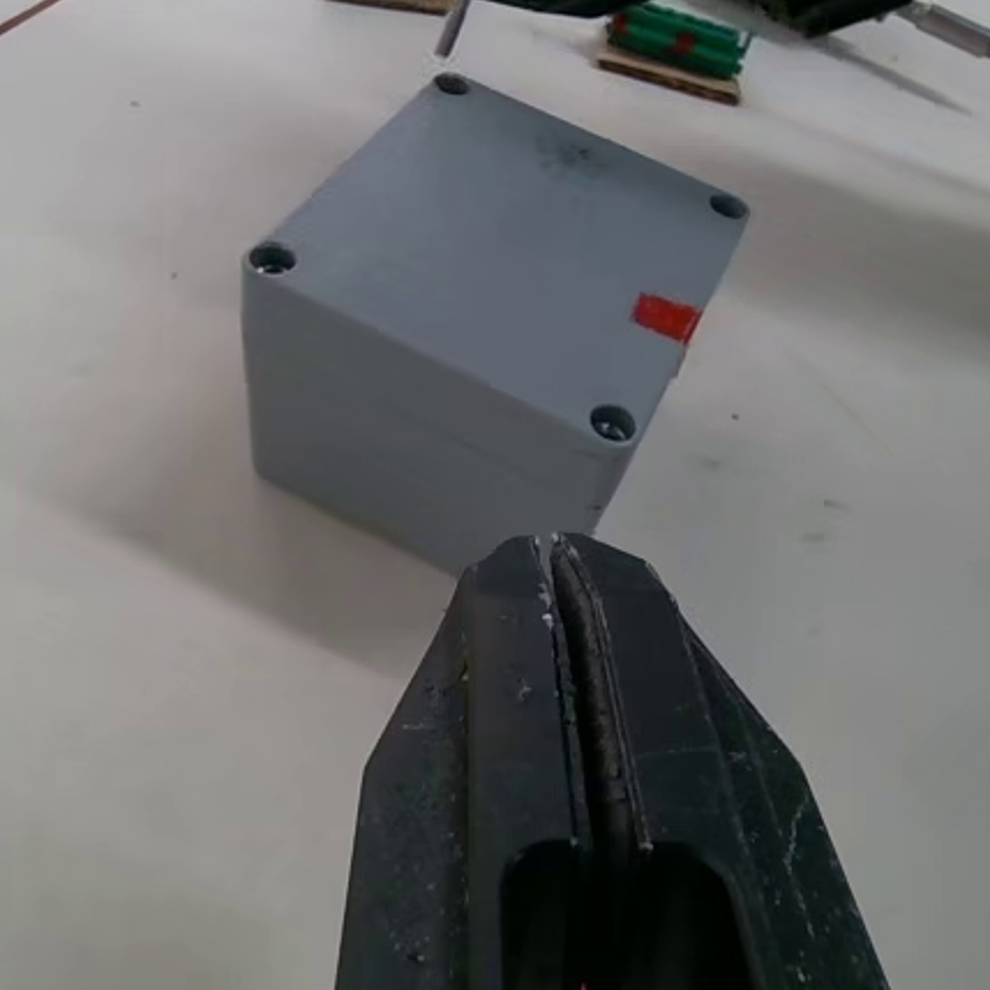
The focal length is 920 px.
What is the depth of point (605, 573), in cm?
8.0
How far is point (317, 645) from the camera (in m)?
0.168
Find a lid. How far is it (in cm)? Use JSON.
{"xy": [506, 218], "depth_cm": 16.6}
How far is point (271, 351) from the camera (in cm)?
15.8
